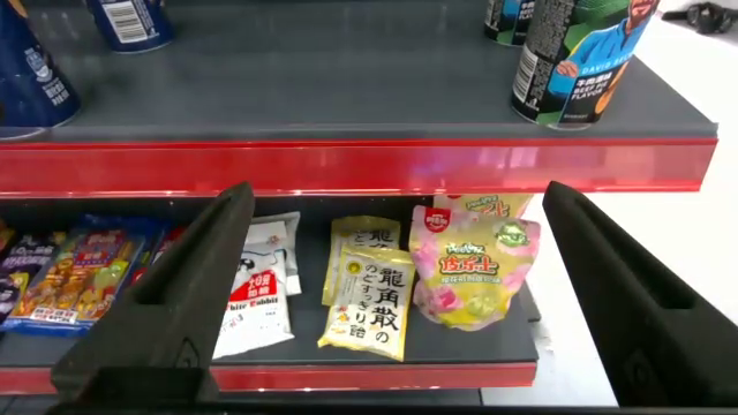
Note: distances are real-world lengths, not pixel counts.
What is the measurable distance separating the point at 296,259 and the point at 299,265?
0.01m

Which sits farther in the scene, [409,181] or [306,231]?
[306,231]

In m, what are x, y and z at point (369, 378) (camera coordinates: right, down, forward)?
(0.004, 0.264, 0.578)

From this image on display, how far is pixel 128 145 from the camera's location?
0.864ft

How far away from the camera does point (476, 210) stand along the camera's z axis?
1.768 ft

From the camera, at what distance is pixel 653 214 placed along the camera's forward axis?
1544 mm

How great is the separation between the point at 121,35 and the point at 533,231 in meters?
0.53

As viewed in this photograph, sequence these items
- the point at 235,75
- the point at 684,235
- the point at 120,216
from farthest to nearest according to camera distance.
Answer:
the point at 684,235, the point at 120,216, the point at 235,75

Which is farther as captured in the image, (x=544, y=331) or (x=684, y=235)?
(x=684, y=235)

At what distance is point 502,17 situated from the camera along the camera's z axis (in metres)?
0.35

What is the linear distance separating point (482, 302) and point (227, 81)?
46.3 cm

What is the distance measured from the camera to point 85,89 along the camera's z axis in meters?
0.32

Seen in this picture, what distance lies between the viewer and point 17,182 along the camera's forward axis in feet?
0.89

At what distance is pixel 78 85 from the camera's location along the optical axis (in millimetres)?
322

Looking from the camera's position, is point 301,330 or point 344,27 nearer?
point 344,27

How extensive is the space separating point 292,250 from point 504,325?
0.39 m

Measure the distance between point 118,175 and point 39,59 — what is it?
0.284 feet

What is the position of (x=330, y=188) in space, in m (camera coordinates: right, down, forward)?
(-0.026, -0.013, 0.273)

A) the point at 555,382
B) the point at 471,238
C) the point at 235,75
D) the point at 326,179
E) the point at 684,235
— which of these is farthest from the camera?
the point at 684,235

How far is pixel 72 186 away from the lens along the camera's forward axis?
0.27 metres

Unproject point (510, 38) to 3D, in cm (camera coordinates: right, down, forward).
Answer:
(13.9, -16.4, 36.7)

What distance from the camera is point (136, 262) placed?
662 mm

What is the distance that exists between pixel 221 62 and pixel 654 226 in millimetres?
1744
